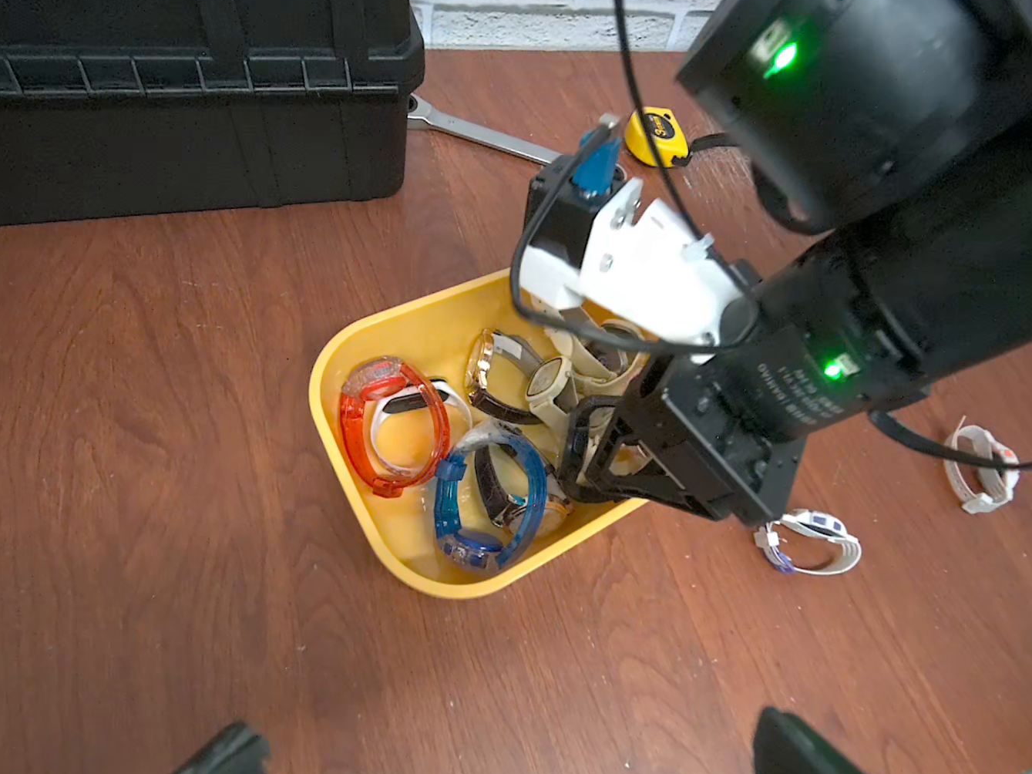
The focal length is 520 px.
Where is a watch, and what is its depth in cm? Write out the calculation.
Pixel: (473, 550)
Opposite edges: (435, 492), (546, 499)
Apparent size = √((546 − 435)² + (499 − 492)²) = 111 px
True size ≈ 6.6 cm
Distance from the camera = focal length × true size / apparent size = 520 × 6.6 / 111 = 30.9 cm
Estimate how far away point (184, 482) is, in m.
0.306
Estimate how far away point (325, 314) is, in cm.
37.0
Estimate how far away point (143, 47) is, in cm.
29.1
